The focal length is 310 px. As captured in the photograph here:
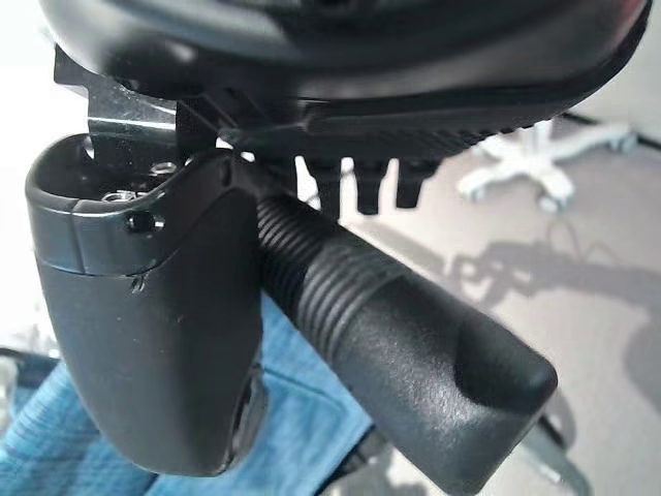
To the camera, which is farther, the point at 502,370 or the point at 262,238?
the point at 262,238

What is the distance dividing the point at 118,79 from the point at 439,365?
7.9 centimetres

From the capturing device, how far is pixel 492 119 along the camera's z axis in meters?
0.059

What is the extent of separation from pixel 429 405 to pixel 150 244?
6.2 centimetres

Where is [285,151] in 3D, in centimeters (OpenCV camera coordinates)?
(-1.2, -2.9, 8.5)

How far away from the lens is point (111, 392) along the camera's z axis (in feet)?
0.236

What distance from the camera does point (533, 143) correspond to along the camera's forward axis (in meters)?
1.004

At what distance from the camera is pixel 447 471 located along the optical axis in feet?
0.200

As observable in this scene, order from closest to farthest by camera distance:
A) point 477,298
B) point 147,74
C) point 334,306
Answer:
1. point 147,74
2. point 334,306
3. point 477,298

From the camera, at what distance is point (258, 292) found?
91 millimetres

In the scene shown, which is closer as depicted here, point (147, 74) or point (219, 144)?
point (147, 74)

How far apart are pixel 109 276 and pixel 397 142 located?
0.221 feet

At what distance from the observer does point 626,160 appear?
2.826 ft

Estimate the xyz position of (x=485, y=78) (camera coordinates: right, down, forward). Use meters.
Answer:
(0.025, -0.029, 0.050)

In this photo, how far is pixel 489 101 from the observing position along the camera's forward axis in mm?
55

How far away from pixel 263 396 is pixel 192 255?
5.9 cm

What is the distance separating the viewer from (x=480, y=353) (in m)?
0.063

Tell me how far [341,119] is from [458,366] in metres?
0.054

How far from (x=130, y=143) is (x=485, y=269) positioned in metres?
0.955

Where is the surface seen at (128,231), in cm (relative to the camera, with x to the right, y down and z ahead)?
(-3.7, -0.5, 5.7)

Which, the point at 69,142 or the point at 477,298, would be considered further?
the point at 477,298

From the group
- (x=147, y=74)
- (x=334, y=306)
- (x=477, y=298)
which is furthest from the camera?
(x=477, y=298)

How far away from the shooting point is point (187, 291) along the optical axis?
6.7 centimetres
